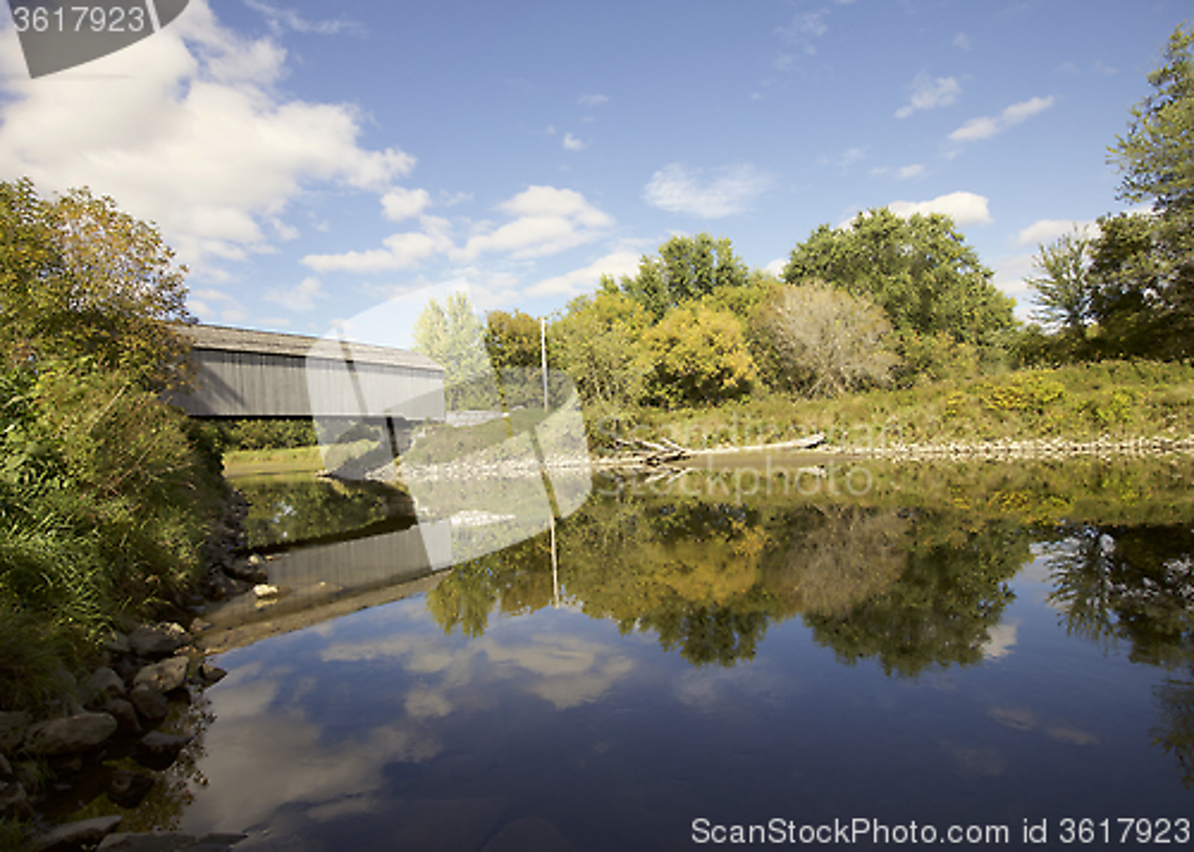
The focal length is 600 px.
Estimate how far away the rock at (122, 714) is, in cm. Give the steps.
Opposite edges: (112, 698), (134, 734)
Real span ≈ 36.5 cm
Apparent span = √((134 - 112)² + (734 - 698)²) = 42 px
Depth = focal length · real span / apparent span = 600 · 36.5 / 42 = 521.4 cm
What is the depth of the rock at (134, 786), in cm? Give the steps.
Opposite edges: (108, 785), (154, 785)
Real span ≈ 32.6 cm
Apparent span = 154 - 108 = 46 px
Depth = focal length · real span / apparent span = 600 · 32.6 / 46 = 425.2 cm
